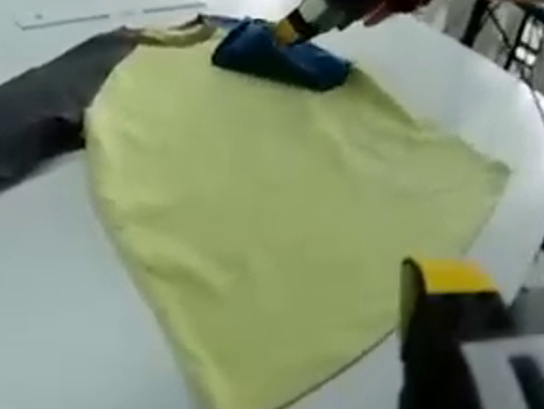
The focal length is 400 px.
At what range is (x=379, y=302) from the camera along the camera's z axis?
0.256m

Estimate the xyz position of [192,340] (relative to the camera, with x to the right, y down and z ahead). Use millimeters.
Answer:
(-39, 77, 209)

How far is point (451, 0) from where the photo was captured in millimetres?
2222

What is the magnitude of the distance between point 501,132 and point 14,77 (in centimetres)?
59.2

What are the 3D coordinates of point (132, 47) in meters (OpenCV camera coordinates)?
(-0.157, -0.177, 0.406)

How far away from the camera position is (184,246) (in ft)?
0.822

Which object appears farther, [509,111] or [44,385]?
[509,111]

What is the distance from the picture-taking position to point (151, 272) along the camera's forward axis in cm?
23.1

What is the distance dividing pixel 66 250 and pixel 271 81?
0.281 m

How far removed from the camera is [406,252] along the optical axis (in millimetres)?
292

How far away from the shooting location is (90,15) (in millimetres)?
463

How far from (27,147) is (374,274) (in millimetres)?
276

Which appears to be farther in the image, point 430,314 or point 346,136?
point 346,136

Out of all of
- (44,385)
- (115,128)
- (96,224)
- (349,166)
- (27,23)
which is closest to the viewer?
(44,385)

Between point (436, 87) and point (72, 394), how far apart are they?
21.15 inches

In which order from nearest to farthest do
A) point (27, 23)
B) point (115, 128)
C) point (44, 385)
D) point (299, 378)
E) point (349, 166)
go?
point (44, 385) → point (299, 378) → point (115, 128) → point (349, 166) → point (27, 23)

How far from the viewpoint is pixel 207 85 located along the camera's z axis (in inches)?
15.25

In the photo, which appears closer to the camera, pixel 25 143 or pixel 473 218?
pixel 25 143

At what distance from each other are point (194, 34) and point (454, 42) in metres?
0.532

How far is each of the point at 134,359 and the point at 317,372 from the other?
3.93 inches

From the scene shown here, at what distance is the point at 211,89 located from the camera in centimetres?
38.4

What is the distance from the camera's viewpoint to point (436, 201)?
339 millimetres

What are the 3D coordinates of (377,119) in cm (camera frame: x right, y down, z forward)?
(11.6, -8.4, 41.0)
